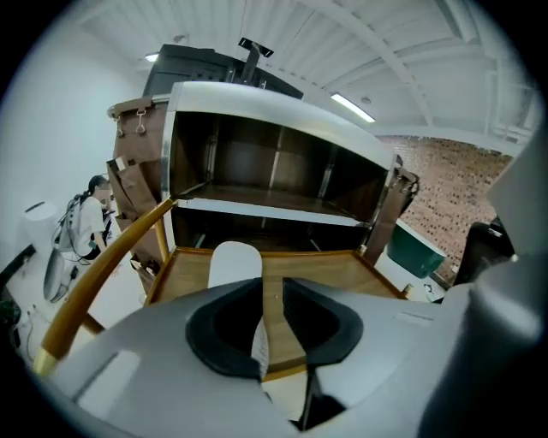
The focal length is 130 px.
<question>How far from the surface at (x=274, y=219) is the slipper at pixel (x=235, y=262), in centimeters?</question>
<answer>59.9</answer>
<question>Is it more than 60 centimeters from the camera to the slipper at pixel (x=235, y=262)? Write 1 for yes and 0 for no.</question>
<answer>0</answer>
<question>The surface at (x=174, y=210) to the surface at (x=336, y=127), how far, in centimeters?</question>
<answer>51.9</answer>
